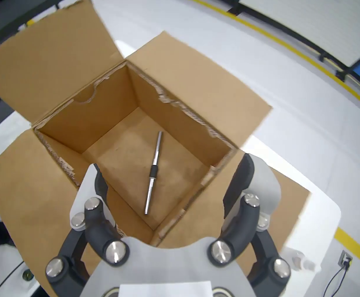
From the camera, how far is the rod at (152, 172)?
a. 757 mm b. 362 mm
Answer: b
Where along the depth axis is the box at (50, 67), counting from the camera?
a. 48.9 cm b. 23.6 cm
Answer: b
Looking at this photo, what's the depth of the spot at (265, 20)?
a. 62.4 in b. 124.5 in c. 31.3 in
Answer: a
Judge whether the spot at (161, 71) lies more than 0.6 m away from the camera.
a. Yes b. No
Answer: b
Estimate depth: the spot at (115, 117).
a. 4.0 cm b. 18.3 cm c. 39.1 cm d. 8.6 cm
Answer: c
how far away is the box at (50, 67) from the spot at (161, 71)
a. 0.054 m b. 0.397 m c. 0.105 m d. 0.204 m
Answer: d
